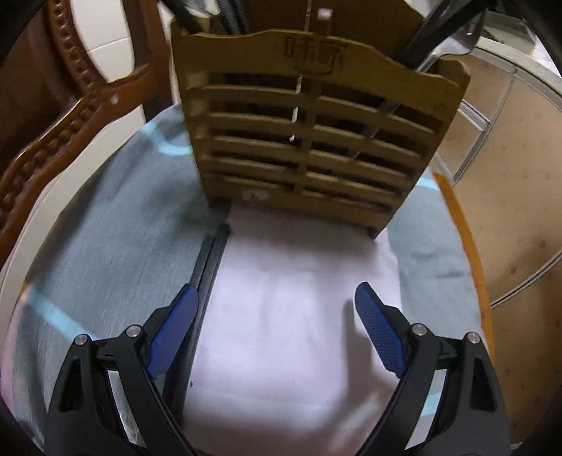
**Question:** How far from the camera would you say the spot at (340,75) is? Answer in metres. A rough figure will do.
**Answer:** About 0.08 metres

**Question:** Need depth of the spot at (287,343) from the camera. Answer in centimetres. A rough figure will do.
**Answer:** About 11 centimetres

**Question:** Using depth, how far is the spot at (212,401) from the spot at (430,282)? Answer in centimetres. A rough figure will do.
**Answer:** About 17 centimetres

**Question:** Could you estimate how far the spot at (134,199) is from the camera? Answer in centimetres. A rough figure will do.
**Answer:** About 16 centimetres

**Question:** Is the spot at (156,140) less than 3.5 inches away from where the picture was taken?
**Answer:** No

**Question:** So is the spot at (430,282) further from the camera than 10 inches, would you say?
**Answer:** No

